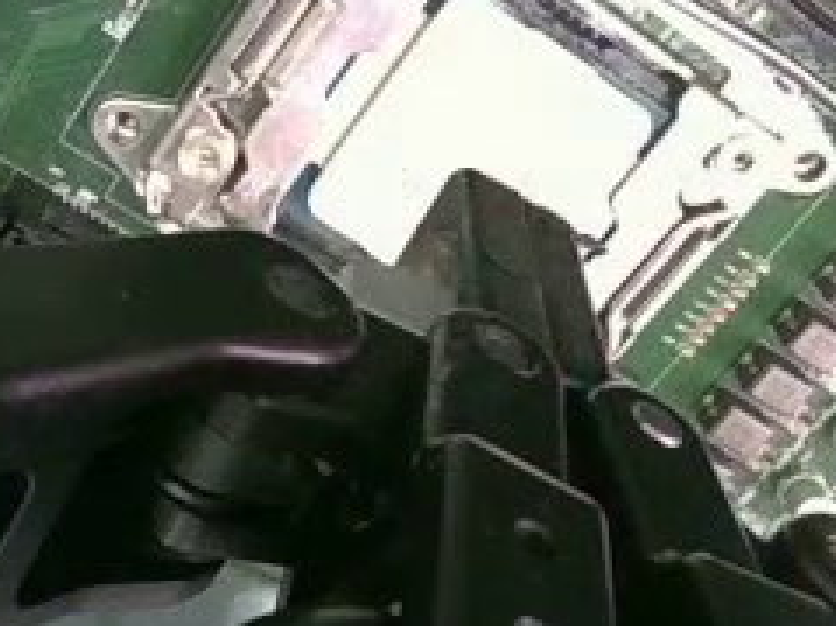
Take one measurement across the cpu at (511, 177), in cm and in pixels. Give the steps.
True size ≈ 4.2 cm
Edge pixels: (377, 91), (592, 229)
Size in the image = √((592 - 377)² + (229 - 91)²) = 255 px
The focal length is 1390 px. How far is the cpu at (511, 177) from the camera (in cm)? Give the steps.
Distance from the camera = focal length × true size / size in the image = 1390 × 4.2 / 255 = 22.9 cm
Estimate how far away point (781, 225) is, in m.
0.232
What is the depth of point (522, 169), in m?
0.216
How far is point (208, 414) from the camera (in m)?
0.106
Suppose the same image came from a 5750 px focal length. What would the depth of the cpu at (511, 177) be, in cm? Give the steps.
Distance from the camera = focal length × true size / size in the image = 5750 × 4.2 / 255 = 94.7 cm
